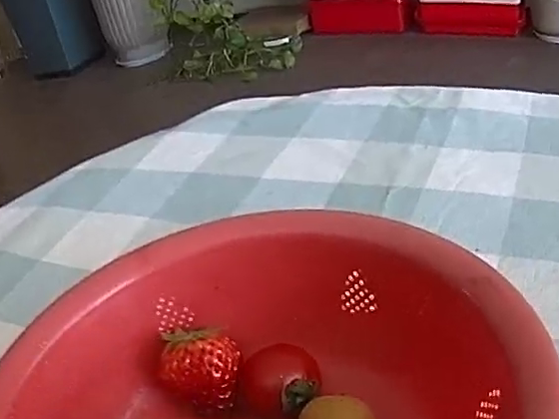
camera-frame move from the tomato at 281,377 to the big strawberry at 198,368: 3.2 centimeters left, 0.3 centimeters up and 0.0 centimeters back
direction to move the tomato at 281,377 to reach the bowl at 409,322, left or right: right
